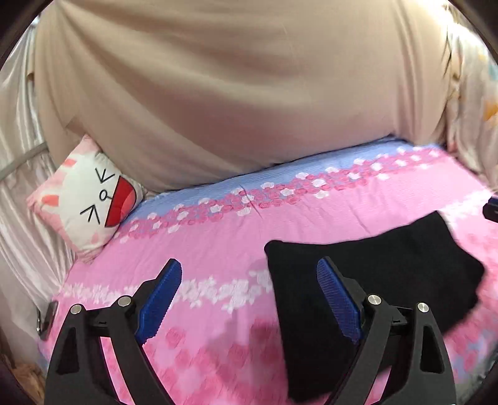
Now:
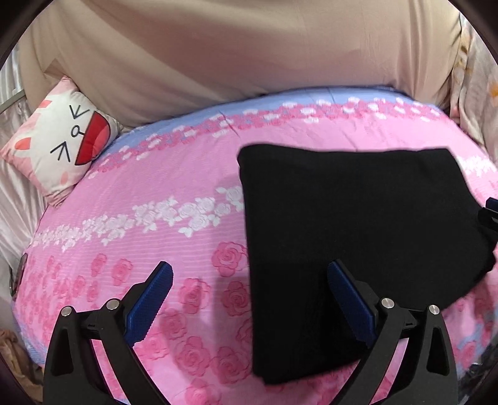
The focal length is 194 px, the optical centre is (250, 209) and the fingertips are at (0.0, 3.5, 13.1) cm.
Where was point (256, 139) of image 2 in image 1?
[276, 222]
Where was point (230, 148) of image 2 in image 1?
[255, 231]
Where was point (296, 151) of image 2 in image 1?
[310, 246]
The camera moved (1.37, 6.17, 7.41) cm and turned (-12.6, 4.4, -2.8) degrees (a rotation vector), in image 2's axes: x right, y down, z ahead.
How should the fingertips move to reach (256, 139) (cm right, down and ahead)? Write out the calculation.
Same point in image 1: (276, 222)
Lens distortion: too large to triangulate
Estimated depth ≈ 33.6 cm
Right of the camera ≈ 1.1 cm
Down from the camera ≈ -12.7 cm
Offset = (right, down, depth) - fingertips = (1.1, -12.7, 33.6) - (0.0, 3.5, 13.1) = (1.1, -16.2, 20.5) cm
If I closed now, would that point be between the fingertips? no
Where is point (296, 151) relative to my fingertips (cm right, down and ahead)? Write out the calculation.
Same point in image 1: (310, 246)
Lens distortion: too large to triangulate
Estimated depth ≈ 21.5 cm
Right of the camera ≈ 5.4 cm
Down from the camera ≈ -6.8 cm
Offset = (right, down, depth) - fingertips = (5.4, -6.8, 21.5) - (0.0, 3.5, 13.1) = (5.4, -10.3, 8.4) cm
If I closed now, would that point be between the fingertips? no
